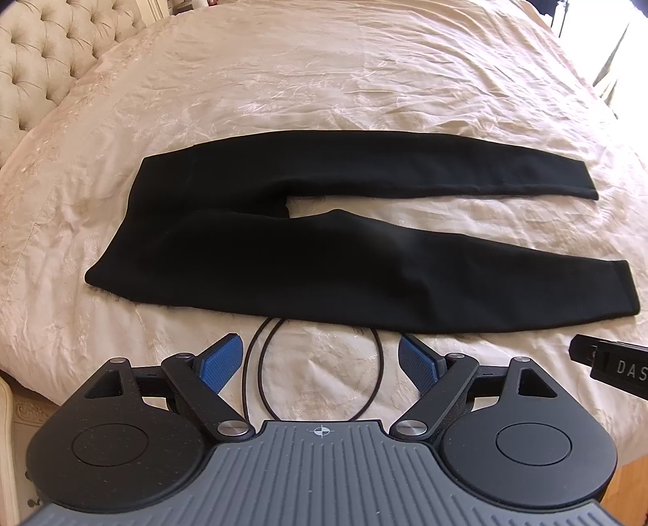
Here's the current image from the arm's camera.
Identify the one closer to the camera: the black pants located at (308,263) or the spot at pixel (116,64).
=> The black pants located at (308,263)
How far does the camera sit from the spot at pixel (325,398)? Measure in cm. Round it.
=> About 23 cm
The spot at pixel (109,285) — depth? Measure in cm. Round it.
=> About 28 cm
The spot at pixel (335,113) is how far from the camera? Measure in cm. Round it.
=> About 40 cm
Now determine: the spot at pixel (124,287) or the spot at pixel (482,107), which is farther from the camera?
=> The spot at pixel (482,107)
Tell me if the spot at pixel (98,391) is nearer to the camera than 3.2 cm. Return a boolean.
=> False
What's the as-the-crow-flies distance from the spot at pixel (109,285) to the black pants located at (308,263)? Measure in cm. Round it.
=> About 24 cm
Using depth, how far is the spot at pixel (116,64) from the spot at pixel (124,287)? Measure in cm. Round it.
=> About 82 cm
